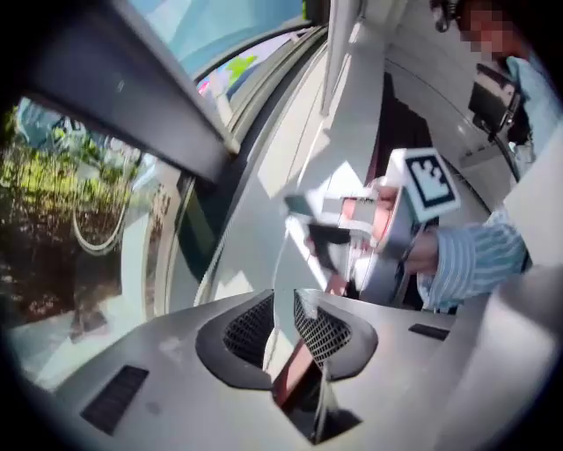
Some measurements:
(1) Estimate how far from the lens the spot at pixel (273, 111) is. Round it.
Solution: 26 centimetres
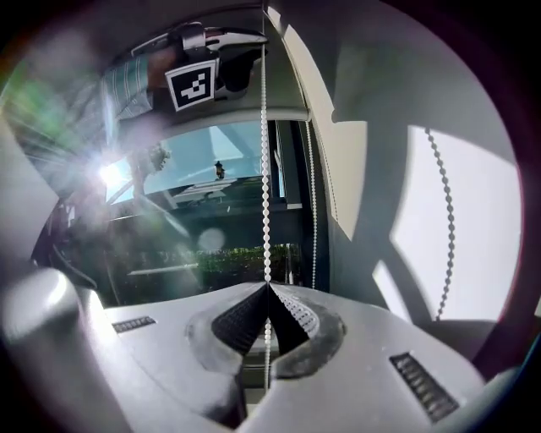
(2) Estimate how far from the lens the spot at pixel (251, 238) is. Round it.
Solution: 27 centimetres
